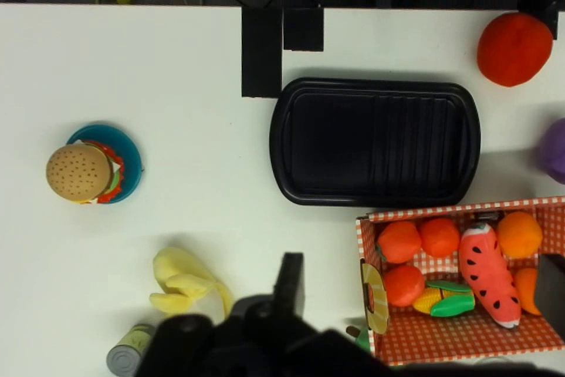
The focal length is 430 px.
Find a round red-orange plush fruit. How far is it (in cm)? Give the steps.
Position in the image: (439, 232)
Edge pixels: (422, 241), (459, 234)
Size in pixels = sqrt((459 - 422)^2 + (241 - 234)^2) = 38 px
Physical size ≈ 4.6 cm
Depth = focal length * physical size / size in pixels = 430 * 4.6 / 38 = 52.1 cm
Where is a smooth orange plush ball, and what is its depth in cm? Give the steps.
Position in the image: (519, 231)
Edge pixels: (497, 238), (541, 231)
Size in pixels = sqrt((541 - 497)^2 + (238 - 231)^2) = 45 px
Physical size ≈ 5.3 cm
Depth = focal length * physical size / size in pixels = 430 * 5.3 / 45 = 50.6 cm
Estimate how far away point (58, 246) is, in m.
0.567
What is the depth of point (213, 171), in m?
0.552
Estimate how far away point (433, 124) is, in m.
0.541
